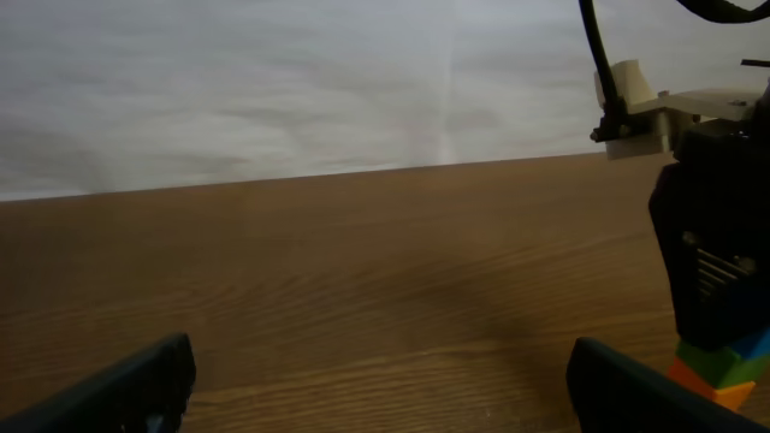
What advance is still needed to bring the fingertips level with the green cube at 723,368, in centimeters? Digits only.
9.4
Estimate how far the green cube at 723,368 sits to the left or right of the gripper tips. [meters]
right 0.185
